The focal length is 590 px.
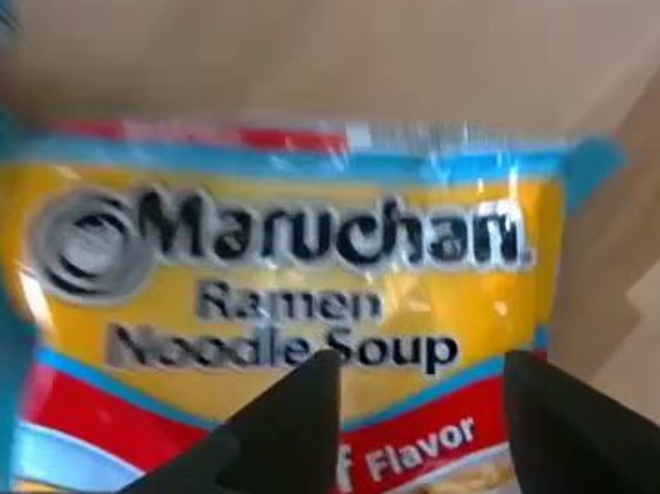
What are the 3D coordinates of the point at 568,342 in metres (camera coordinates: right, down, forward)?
(0.066, 0.026, 0.156)

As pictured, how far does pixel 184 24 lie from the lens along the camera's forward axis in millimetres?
132

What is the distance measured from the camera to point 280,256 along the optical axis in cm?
12.1

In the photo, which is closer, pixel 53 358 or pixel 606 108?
pixel 53 358

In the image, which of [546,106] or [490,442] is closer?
[490,442]

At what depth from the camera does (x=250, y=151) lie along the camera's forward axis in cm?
12.4

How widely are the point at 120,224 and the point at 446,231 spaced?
65mm

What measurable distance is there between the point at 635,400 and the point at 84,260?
0.488ft

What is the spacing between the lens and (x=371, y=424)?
11.8cm

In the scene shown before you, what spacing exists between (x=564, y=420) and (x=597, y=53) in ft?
0.319

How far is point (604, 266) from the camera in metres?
0.151

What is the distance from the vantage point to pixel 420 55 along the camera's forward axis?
0.135m

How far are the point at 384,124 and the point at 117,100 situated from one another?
60 mm

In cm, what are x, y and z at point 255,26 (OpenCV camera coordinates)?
(-1.6, -4.8, 13.2)

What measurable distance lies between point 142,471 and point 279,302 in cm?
4.2

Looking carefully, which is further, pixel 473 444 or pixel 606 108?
pixel 606 108

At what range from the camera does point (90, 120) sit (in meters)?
0.136

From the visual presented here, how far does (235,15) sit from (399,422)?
0.093 metres

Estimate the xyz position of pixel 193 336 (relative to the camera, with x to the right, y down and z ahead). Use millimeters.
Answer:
(-26, 18, 117)

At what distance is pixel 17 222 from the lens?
11.5 cm

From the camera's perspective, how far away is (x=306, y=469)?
0.237 feet
